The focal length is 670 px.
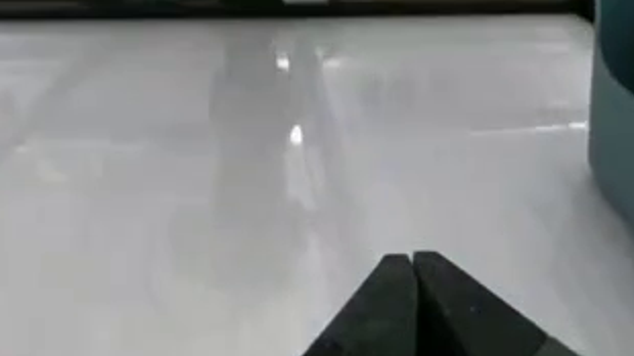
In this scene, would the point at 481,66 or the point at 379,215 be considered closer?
the point at 379,215

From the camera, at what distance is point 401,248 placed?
0.34 meters

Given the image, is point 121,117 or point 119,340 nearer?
point 119,340

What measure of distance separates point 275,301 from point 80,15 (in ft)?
1.51

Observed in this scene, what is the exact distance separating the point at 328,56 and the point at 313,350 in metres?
0.52

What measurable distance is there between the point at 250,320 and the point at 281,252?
0.05 m

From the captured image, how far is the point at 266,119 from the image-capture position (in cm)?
46.9

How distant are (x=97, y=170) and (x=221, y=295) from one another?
5.66 inches

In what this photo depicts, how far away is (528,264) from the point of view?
333mm

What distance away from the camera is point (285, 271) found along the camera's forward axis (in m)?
0.33

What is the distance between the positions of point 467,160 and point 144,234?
0.672 ft

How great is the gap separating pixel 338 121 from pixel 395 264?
37.4 centimetres

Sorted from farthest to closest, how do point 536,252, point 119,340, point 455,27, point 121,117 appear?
point 455,27, point 121,117, point 536,252, point 119,340

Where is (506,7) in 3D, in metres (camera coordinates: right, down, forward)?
(0.204, -0.184, 0.702)

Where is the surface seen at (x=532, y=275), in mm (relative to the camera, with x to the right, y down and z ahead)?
(107, 48, 325)

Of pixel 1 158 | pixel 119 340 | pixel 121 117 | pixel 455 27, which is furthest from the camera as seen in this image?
pixel 455 27

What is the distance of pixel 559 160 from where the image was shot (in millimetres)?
425

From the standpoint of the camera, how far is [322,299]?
1.016ft

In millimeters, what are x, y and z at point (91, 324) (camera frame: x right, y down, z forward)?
(-98, 64, 294)

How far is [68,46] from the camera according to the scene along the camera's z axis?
592 millimetres

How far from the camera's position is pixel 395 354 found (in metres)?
0.07

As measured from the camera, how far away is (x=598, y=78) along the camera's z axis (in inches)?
14.37

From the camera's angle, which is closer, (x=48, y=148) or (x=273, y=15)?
(x=48, y=148)
